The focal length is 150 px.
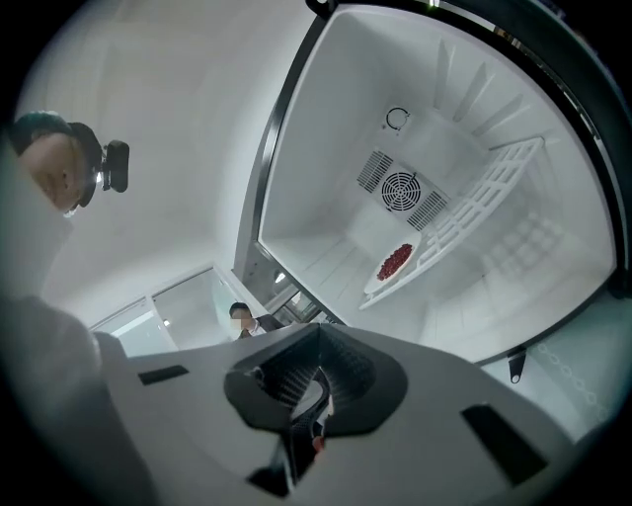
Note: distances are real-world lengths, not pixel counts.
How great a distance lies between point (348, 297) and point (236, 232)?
5.253 feet

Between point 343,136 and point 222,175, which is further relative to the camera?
point 222,175

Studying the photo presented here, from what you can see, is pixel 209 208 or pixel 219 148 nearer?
pixel 219 148

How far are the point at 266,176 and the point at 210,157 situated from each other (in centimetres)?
193.5

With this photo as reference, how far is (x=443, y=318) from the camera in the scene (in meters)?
0.244

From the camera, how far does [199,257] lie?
1.756 metres

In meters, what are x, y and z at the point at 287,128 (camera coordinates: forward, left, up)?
(0.142, 0.036, 0.140)

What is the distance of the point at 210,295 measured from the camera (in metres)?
1.671

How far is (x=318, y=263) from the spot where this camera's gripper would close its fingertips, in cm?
19.2

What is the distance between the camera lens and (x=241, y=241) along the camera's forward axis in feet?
5.385

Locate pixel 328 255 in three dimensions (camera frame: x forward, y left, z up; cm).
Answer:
(32.1, -2.0, -1.0)

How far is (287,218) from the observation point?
275mm

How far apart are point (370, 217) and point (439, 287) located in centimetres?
24.8

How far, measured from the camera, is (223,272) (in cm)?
176.1

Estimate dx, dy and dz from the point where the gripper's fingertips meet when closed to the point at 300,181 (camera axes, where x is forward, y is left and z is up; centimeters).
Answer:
(12.2, 2.2, 16.6)

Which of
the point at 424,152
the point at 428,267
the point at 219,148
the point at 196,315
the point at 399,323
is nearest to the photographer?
the point at 428,267

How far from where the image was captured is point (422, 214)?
271 millimetres

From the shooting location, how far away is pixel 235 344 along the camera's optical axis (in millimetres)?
66

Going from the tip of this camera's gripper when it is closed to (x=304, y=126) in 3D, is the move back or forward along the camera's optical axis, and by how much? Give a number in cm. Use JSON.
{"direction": "forward", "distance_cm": 4.5}

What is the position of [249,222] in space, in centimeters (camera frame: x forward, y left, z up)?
(152.6, 75.6, 30.7)

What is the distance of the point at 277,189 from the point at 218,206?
1835 mm

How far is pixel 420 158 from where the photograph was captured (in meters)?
0.225

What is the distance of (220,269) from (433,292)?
215.9cm

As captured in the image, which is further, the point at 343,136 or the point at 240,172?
the point at 240,172

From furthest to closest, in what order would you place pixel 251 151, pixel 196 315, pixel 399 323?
pixel 196 315 > pixel 251 151 > pixel 399 323

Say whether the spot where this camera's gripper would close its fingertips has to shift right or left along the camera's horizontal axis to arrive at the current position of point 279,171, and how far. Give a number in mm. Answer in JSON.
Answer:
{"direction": "left", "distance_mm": 46}

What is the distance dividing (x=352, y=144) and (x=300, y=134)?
0.154 m
